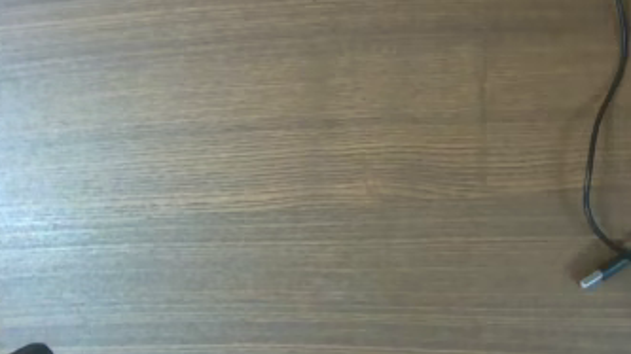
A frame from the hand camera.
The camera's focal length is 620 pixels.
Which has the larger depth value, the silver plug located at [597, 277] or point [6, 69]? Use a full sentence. Of the pair the silver plug located at [597, 277] and point [6, 69], the one farther out is point [6, 69].
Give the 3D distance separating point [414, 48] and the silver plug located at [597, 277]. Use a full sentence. The segment joining point [414, 48] and the silver plug located at [597, 277] has a length of 7.3 in.
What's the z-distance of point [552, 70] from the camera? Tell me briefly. Point [552, 70] is at a depth of 15.1 in.
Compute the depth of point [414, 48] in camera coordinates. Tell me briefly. The camera's distance to point [414, 48] comes out to 15.7 in.
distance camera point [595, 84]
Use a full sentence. The estimated depth of point [595, 84] from the camera is 14.9 in.
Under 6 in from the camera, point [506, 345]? no
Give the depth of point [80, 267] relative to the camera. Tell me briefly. From the lens, point [80, 267] is about 16.4 in away.
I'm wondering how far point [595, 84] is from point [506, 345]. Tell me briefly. Point [506, 345] and point [595, 84] are 6.9 in apart.
